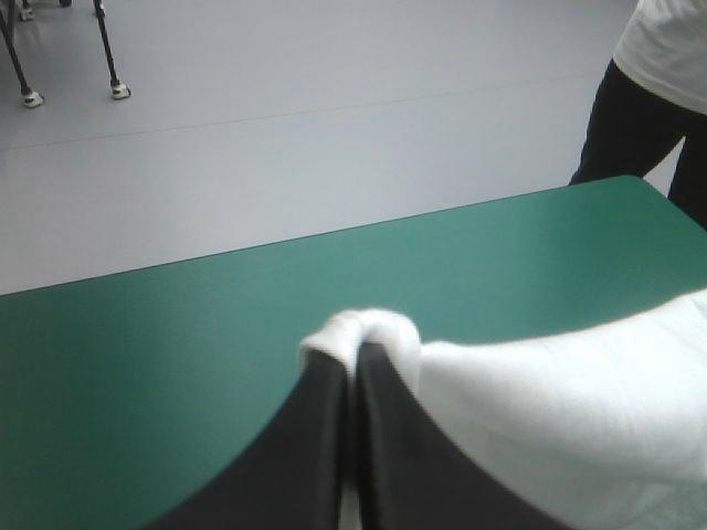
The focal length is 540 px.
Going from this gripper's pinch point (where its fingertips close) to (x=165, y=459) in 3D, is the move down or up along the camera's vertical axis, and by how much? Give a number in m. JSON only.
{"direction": "down", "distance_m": 0.175}

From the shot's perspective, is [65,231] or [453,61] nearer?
[65,231]

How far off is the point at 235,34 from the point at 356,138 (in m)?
1.088

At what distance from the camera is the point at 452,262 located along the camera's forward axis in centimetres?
73.7

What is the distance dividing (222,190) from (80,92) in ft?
2.952

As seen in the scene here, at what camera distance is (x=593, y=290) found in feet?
2.350

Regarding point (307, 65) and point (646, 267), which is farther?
point (307, 65)

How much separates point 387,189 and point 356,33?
1.317 m

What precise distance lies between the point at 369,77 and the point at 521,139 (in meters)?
0.749

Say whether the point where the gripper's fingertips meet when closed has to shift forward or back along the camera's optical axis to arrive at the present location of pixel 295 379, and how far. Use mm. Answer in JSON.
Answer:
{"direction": "forward", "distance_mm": 463}

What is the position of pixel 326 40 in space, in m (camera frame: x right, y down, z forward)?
(-0.114, -0.996, 2.758)

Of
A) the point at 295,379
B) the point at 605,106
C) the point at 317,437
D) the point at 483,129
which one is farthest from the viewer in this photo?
the point at 483,129

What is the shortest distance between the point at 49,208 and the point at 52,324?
49.19 inches

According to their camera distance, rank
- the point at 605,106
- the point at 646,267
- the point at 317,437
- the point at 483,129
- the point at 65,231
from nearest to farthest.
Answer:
the point at 317,437 → the point at 646,267 → the point at 605,106 → the point at 65,231 → the point at 483,129

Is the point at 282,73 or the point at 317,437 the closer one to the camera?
the point at 317,437

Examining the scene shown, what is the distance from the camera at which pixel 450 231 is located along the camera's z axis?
30.94 inches

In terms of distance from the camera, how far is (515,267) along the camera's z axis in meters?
0.738

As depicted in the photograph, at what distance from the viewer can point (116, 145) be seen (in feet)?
6.482

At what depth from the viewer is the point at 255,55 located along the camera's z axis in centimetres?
258.9

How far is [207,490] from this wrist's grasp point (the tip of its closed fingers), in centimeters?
5.7

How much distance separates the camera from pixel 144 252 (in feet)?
5.194

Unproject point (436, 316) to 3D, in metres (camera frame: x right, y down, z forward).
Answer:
(0.107, 0.096, 0.664)

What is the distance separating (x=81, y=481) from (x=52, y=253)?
1.236 metres

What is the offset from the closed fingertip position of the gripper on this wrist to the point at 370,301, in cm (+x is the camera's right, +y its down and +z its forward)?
(2.5, 4.8, 55.3)

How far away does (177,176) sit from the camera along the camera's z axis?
6.096 ft

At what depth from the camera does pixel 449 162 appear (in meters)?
2.007

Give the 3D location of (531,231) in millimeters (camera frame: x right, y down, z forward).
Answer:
(266, -10, 798)
